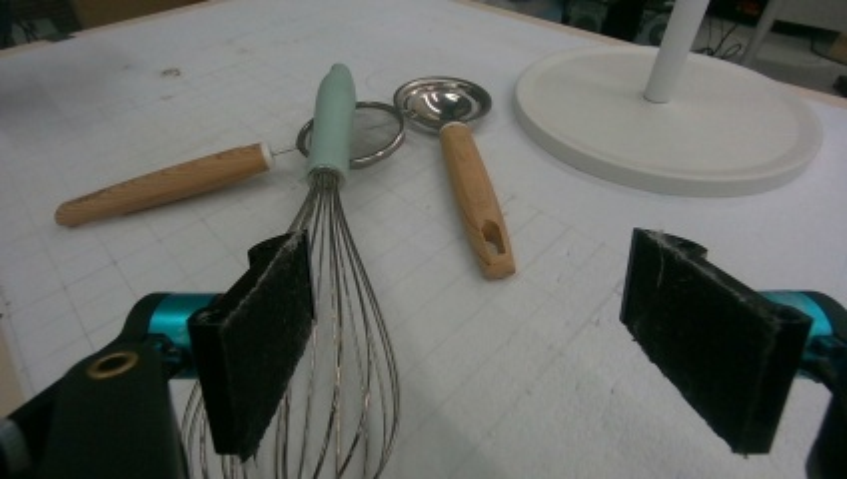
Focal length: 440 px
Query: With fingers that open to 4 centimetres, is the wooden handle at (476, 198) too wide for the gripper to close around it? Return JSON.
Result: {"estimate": false}
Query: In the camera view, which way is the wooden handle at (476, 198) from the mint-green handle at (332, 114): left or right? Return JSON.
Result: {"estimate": "right"}
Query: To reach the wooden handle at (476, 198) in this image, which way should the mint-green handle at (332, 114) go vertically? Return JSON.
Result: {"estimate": "down"}
